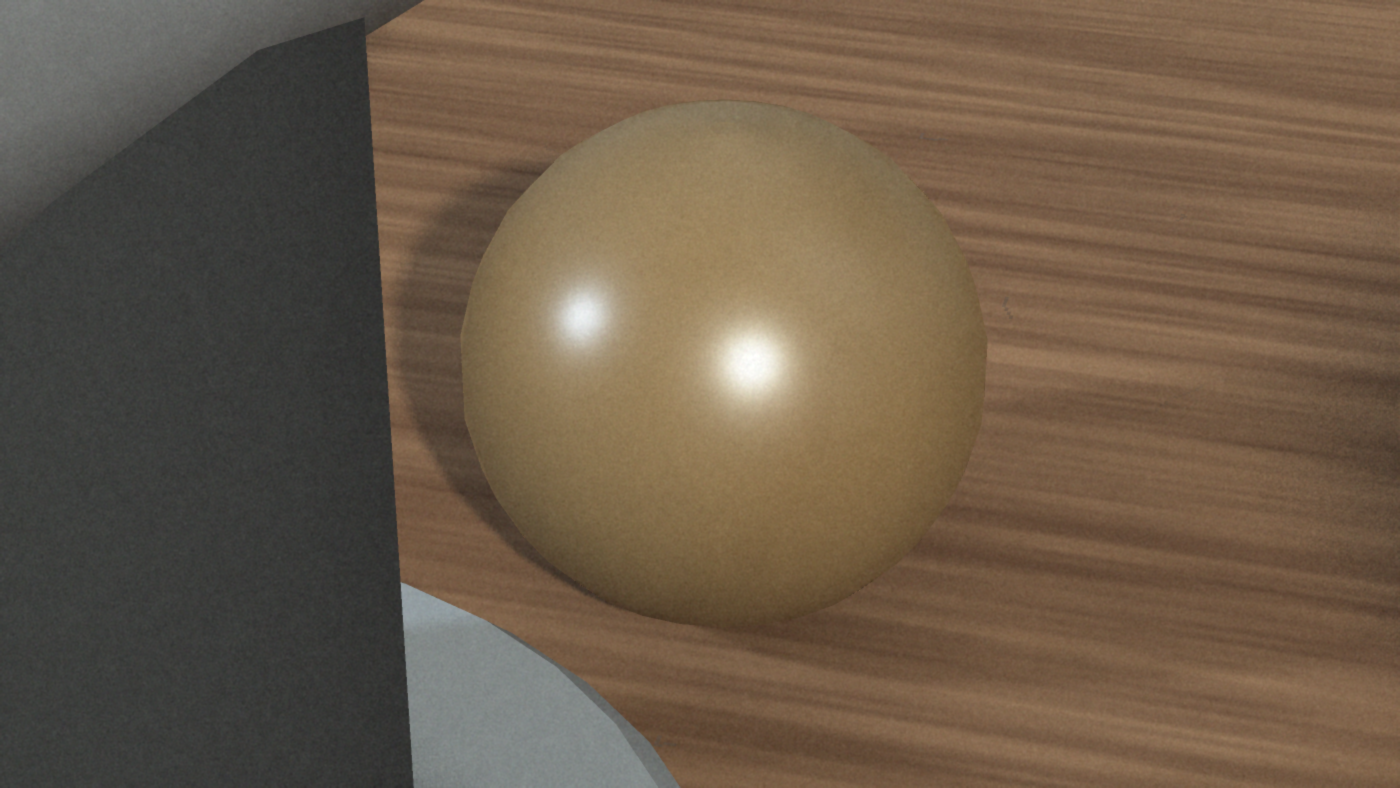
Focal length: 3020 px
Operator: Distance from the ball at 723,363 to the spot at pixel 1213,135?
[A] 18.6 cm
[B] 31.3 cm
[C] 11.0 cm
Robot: A
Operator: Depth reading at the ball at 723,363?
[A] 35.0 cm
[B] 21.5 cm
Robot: A
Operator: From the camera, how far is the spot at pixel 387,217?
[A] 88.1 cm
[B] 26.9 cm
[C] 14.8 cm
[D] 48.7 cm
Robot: D
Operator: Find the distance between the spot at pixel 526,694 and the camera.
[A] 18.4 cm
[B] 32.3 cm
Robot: B
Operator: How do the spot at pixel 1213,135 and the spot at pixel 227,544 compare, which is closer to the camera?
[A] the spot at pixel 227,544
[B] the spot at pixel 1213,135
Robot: A
